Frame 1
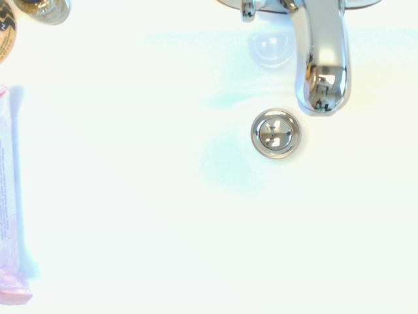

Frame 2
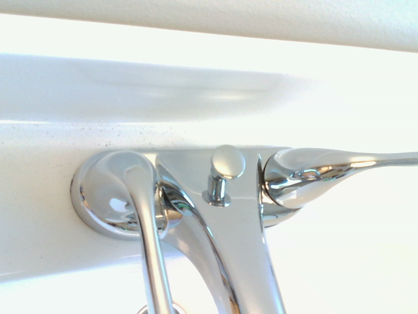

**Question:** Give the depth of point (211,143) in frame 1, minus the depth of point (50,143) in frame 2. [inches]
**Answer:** 3.4 in.

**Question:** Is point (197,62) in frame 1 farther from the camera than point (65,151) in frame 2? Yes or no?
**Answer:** Yes.

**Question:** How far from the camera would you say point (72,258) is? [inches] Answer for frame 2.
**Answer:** 16.8 in.

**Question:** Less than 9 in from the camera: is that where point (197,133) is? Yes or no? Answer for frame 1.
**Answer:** No.

